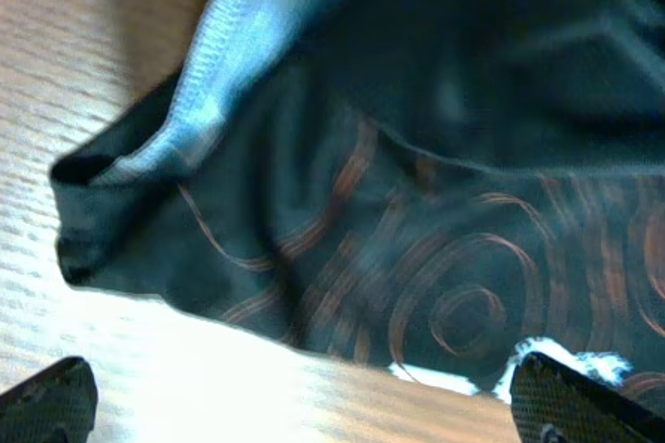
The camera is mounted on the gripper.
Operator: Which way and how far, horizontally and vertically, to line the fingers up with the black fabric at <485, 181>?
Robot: Shift 6 cm right and 1 cm up.
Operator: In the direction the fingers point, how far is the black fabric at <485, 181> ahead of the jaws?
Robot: Approximately 7 cm.
